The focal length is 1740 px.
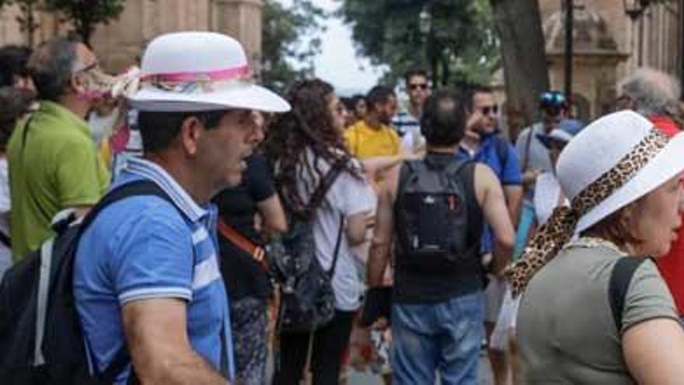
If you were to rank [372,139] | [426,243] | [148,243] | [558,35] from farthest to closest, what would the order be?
[558,35] > [372,139] > [426,243] > [148,243]

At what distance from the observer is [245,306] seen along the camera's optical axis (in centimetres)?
726

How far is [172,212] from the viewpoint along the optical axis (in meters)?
3.70

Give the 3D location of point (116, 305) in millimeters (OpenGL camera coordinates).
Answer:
(-478, -239, -3686)

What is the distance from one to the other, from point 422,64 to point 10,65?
51.5 m

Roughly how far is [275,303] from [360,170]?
37.7 inches

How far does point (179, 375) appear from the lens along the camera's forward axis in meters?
3.56

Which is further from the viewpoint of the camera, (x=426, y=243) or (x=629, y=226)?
(x=426, y=243)

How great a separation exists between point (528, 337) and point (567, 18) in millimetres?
21708

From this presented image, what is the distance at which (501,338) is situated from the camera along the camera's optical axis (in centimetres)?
966

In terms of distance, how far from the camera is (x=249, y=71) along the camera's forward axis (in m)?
4.05

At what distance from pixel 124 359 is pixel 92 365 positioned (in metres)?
0.07

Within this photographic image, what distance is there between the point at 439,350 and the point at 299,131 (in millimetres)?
1325

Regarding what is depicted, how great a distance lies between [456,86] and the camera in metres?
9.88

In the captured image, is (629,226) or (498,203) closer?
(629,226)

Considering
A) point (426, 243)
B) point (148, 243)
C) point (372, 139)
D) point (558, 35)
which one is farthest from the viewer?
point (558, 35)

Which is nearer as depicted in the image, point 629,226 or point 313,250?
point 629,226

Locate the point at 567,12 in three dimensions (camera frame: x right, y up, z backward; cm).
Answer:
(338, 271, -2608)

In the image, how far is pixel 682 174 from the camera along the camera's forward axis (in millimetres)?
3949

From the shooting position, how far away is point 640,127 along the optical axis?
3.97 meters

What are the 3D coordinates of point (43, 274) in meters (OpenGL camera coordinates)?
(-0.66, -0.18, -3.84)

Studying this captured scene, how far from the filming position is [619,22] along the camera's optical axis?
37.8m

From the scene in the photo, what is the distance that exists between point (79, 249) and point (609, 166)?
47.3 inches
